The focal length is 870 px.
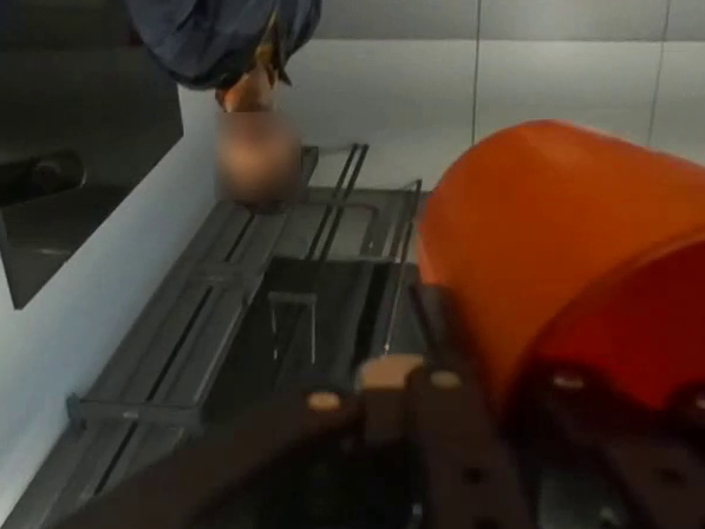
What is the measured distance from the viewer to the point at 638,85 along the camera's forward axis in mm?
4828

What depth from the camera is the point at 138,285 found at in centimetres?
383.2

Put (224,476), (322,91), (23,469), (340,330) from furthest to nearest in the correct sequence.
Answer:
1. (322,91)
2. (340,330)
3. (23,469)
4. (224,476)

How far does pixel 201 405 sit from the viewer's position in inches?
137.50

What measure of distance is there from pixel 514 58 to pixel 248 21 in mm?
3452

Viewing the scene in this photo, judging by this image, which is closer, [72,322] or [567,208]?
[567,208]

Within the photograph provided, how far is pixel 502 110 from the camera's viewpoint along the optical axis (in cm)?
502.2

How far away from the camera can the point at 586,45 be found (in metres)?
4.767

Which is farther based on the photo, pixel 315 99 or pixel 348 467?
pixel 315 99

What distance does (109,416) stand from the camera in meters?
3.350

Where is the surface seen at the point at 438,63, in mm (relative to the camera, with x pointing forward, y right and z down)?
(4948, 486, -1151)

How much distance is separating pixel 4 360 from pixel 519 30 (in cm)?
327.9

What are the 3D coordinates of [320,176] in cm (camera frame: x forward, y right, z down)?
(536.7, -20.3, -54.9)

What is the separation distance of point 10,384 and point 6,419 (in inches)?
4.63

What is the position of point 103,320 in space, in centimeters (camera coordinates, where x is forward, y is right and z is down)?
(350.6, -102.5, 23.0)

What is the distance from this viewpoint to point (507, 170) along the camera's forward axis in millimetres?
169

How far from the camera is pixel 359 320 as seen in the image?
14.030 feet

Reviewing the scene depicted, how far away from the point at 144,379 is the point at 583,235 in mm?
3577

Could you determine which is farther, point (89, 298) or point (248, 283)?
point (248, 283)

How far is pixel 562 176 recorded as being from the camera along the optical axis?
0.500 feet

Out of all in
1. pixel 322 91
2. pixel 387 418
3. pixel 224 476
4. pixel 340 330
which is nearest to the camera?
pixel 224 476

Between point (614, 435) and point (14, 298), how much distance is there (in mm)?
2713

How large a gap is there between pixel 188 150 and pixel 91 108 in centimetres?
110.1
